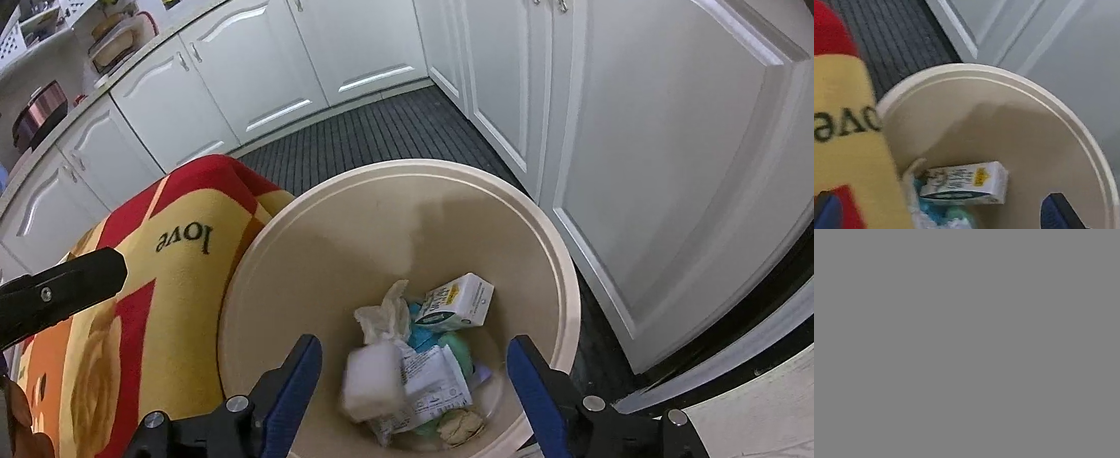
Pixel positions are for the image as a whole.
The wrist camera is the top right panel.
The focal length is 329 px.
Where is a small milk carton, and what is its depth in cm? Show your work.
Pixel: (967, 182)
Opposite edges: (962, 165), (964, 205)
Span in pixels = √((964 - 962)² + (205 - 165)²) = 40 px
Actual span ≈ 5.4 cm
Distance from the camera = focal length · actual span / span in pixels = 329 · 5.4 / 40 = 44.4 cm
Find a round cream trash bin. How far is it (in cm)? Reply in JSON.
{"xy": [973, 71], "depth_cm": 33.3}
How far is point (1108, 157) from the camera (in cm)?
56.6
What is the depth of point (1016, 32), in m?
0.722
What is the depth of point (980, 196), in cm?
40.8
